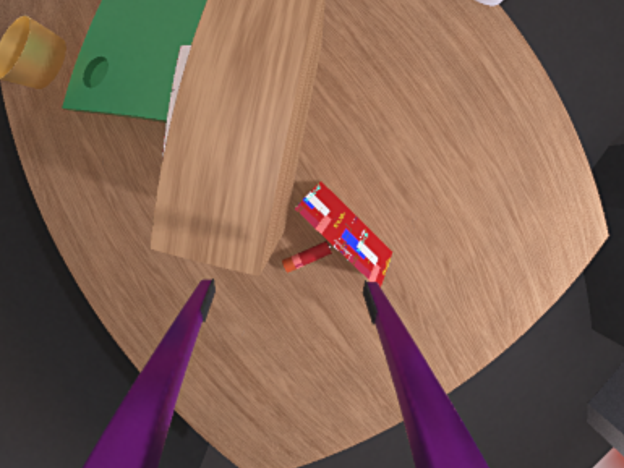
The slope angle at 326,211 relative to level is 53 degrees.
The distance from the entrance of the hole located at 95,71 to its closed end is 0.016 metres.
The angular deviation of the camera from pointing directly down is 9 degrees.
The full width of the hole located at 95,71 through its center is 0.044 metres.
